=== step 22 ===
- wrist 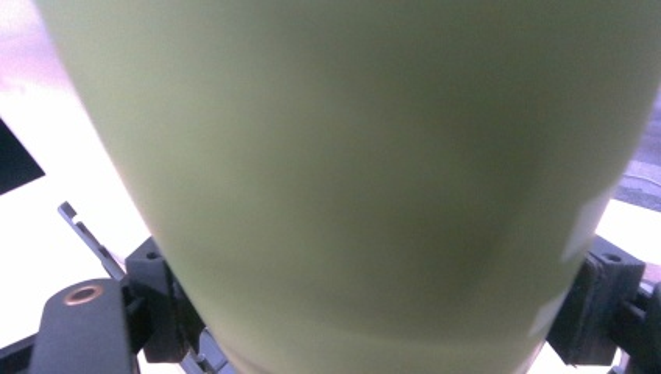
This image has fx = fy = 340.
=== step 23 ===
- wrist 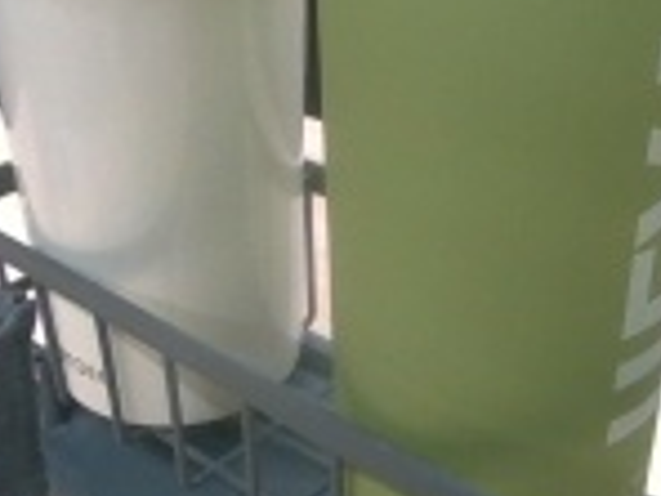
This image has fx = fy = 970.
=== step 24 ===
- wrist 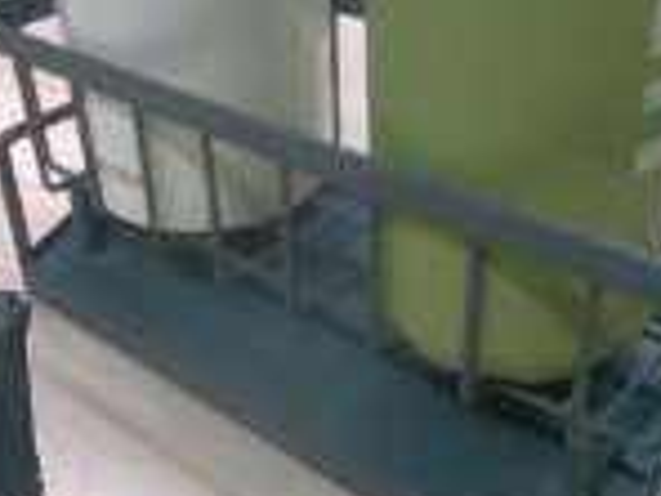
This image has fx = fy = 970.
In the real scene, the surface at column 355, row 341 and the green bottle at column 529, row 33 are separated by 125 mm, point to point.
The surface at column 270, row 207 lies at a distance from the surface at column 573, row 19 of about 129 mm.
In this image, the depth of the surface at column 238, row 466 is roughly 272 mm.
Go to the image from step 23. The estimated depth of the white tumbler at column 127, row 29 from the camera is 213 mm.
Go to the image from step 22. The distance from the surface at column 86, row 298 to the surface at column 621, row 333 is 102 mm.
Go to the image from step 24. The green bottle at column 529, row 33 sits 177 mm from the camera.
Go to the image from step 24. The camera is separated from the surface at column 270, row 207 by 285 mm.
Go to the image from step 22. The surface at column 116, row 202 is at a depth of 109 mm.
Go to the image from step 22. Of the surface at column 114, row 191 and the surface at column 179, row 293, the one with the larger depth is the surface at column 114, row 191.
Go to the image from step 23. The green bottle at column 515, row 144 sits 151 mm from the camera.
